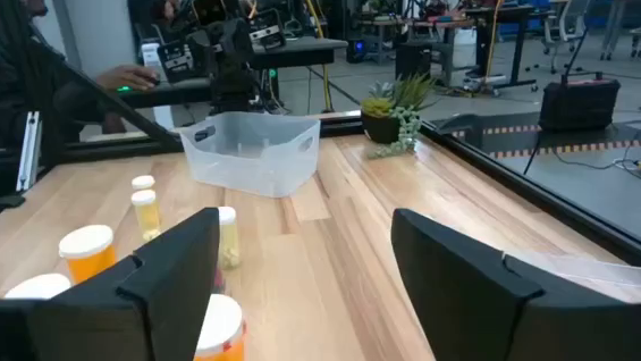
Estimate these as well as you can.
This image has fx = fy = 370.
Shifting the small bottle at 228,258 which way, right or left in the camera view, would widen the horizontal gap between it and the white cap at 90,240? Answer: right
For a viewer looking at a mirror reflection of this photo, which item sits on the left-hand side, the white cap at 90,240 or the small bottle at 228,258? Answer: the small bottle
